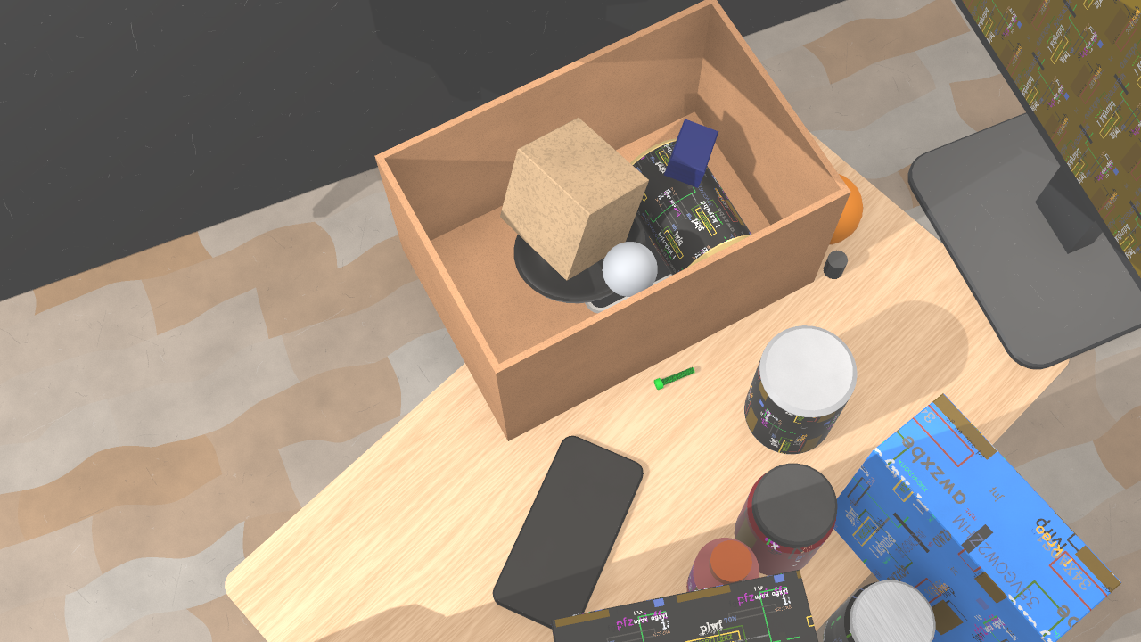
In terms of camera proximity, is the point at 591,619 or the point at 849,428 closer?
the point at 591,619

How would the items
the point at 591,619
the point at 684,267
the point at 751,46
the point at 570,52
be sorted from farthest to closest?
1. the point at 570,52
2. the point at 751,46
3. the point at 684,267
4. the point at 591,619

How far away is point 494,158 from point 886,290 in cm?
35.8

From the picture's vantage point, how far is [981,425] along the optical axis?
109.6 centimetres

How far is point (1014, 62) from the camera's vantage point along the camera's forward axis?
1086 mm

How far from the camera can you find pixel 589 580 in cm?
104.3

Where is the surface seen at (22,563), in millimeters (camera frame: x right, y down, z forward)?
(-441, 195, 1061)

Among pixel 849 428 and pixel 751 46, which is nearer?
pixel 849 428

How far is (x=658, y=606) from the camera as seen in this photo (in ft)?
2.695

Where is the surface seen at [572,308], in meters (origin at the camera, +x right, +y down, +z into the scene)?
(0.002, -0.011, 1.134)

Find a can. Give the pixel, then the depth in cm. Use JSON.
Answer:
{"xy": [800, 389], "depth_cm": 99.3}

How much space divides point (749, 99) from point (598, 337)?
0.807 feet

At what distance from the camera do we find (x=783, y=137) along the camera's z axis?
3.419 feet

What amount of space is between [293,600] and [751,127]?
1.756 feet

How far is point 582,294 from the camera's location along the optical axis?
1068 mm

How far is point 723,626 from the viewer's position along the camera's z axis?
81.7cm

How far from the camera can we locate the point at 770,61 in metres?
1.229

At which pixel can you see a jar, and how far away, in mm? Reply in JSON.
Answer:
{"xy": [787, 517], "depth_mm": 952}

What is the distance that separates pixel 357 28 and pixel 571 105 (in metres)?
0.299
